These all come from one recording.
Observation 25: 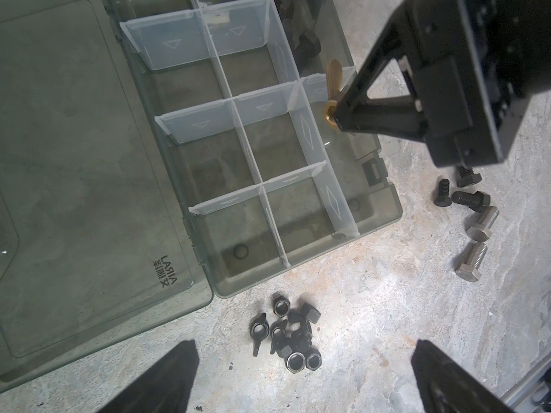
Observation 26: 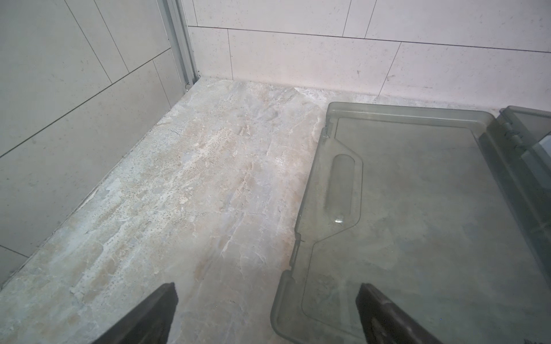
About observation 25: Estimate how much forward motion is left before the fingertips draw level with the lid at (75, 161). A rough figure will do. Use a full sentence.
Only counting the approach direction, the lid at (75, 161) is forward of the fingertip plane by 16 centimetres.
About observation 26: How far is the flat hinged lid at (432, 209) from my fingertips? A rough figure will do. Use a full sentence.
The Euclidean distance from the gripper fingertips to the flat hinged lid at (432, 209) is 20 centimetres.
